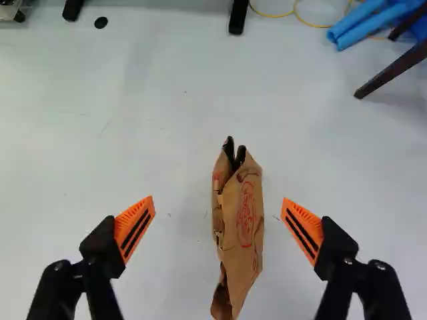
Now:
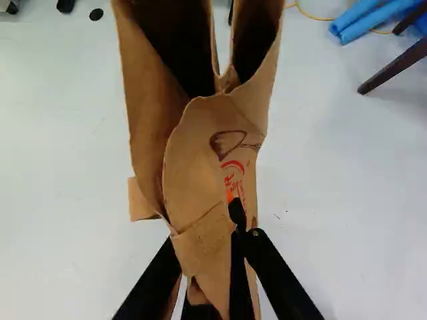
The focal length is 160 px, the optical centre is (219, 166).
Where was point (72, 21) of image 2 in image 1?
[77, 28]
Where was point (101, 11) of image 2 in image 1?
[106, 19]
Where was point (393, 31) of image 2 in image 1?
[388, 37]
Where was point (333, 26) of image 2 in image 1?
[330, 33]
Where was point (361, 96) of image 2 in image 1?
[357, 100]
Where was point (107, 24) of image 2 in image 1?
[112, 31]
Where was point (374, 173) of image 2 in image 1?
[371, 175]
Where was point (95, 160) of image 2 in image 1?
[99, 163]
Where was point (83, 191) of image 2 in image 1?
[88, 193]
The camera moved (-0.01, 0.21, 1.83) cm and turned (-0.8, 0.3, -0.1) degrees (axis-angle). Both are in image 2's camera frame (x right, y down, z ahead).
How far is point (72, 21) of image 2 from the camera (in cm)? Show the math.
Match in image 1: (77, 28)
Lens distortion: too large to triangulate
Depth: about 73.4 cm
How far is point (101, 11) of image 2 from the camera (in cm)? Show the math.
Match in image 1: (106, 19)
Lens distortion: too large to triangulate
Depth: about 73.5 cm
